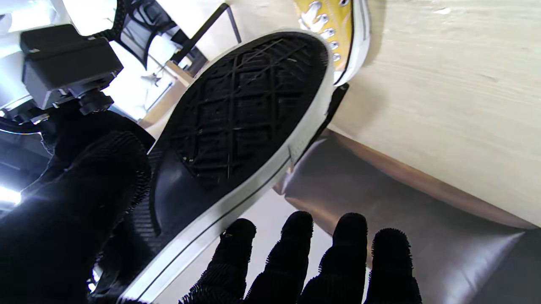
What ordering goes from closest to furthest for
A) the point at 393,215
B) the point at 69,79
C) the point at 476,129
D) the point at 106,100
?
the point at 69,79
the point at 106,100
the point at 476,129
the point at 393,215

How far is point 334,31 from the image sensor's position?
0.246 m

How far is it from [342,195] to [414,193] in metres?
0.133

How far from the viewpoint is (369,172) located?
497mm

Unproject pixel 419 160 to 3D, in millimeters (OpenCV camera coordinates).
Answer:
(283, -2, 421)

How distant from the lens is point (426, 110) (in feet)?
1.012

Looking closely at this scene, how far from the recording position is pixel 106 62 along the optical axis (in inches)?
5.12

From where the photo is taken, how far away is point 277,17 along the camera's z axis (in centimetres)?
37.8

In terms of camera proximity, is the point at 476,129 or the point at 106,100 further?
the point at 476,129

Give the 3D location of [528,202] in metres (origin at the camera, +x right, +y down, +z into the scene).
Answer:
(0.354, 0.055, 0.303)

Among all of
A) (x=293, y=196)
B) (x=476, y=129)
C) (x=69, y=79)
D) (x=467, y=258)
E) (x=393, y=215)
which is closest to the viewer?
(x=69, y=79)

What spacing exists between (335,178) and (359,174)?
5.2 centimetres

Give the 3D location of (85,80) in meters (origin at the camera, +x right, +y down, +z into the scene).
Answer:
(-0.096, -0.043, 0.123)

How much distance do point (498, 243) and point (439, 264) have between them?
0.290 ft

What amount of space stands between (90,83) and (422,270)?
493 mm

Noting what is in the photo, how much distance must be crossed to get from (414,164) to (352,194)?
130 mm

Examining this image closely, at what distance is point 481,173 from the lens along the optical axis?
0.328 metres

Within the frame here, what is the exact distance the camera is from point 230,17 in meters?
0.474

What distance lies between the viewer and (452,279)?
35.7 centimetres

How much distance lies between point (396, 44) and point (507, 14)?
102mm

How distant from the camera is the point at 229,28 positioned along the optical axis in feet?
1.743

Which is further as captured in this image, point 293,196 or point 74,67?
point 293,196

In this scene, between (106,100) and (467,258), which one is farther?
(467,258)
